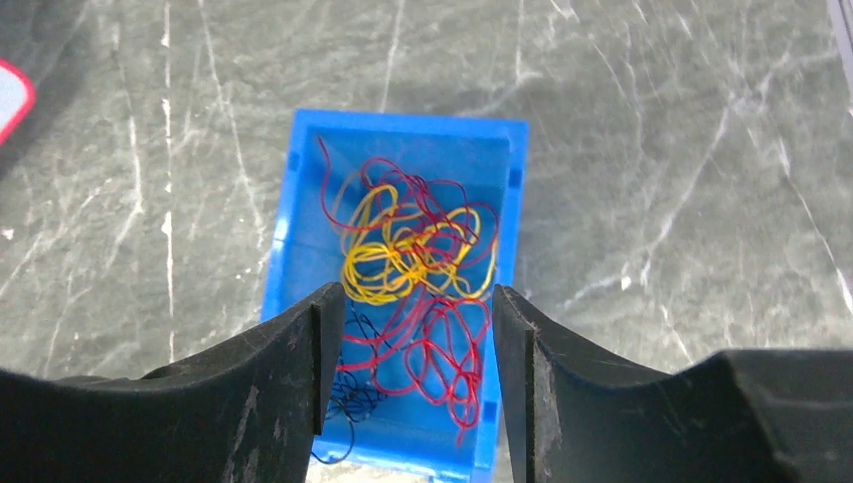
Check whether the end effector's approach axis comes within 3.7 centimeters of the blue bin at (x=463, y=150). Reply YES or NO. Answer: NO.
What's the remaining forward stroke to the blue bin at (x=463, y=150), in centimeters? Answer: 15.2 centimeters.
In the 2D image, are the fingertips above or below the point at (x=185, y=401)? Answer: Above.
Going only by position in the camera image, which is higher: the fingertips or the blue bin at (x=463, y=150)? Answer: The blue bin at (x=463, y=150).
